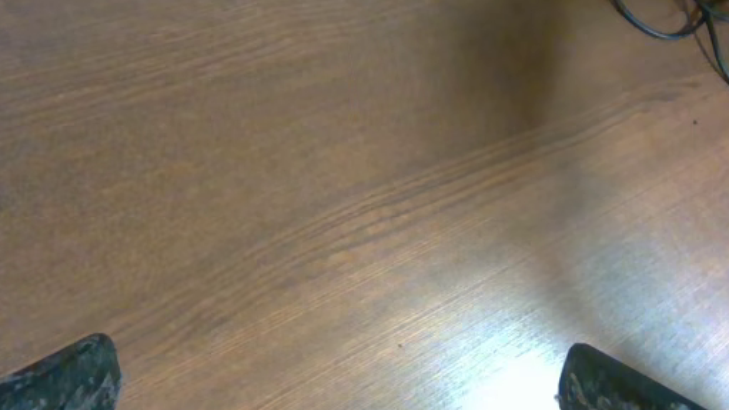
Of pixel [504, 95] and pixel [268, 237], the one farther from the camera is pixel [504, 95].
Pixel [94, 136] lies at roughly thirty-two centimetres from the camera.
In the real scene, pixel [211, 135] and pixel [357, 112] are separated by twelve centimetres, point to point.
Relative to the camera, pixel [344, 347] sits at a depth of thirty-four centimetres.
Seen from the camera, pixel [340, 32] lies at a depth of forty centimetres.
